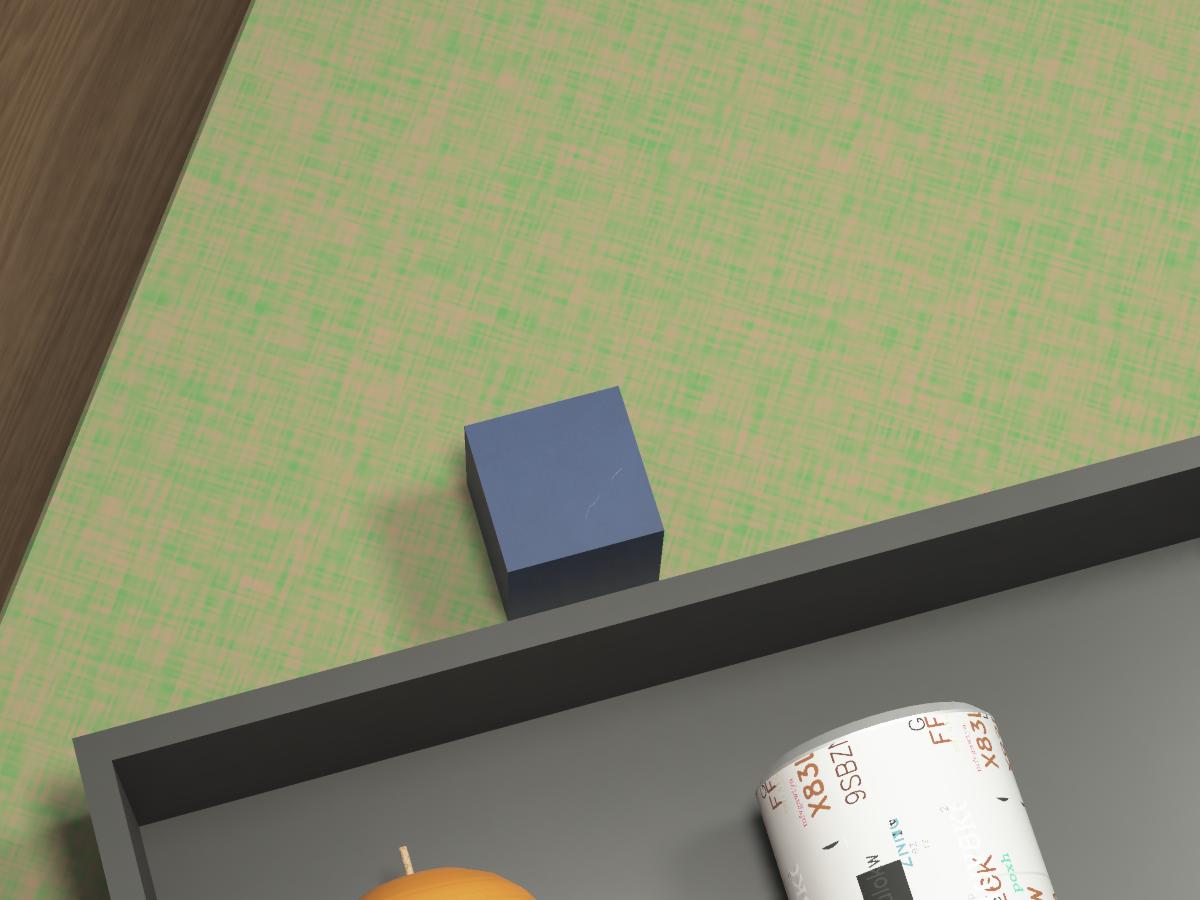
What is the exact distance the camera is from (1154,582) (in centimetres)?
105.0

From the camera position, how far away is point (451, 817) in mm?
1018

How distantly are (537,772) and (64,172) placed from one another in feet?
2.71

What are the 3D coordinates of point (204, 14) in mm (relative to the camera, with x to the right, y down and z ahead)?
(-214, -235, 1803)

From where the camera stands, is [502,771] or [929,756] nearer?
[929,756]

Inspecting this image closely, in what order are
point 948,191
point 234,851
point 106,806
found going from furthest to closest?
point 948,191 > point 234,851 > point 106,806

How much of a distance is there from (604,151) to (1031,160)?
5.58 inches

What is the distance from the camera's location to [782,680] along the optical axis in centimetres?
103.6

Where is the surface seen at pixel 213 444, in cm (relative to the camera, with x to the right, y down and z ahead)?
(-12.3, -0.2, 106.4)

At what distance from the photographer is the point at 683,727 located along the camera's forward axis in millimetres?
1030

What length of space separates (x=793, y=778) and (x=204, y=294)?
0.866 feet

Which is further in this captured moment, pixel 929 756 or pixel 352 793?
pixel 352 793

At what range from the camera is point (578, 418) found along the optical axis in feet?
3.34

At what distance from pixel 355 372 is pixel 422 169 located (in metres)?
0.08

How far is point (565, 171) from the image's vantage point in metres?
1.10

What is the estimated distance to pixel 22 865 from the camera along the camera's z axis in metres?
1.01

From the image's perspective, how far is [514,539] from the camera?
3.289 feet

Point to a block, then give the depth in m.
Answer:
(563, 503), 1.007 m
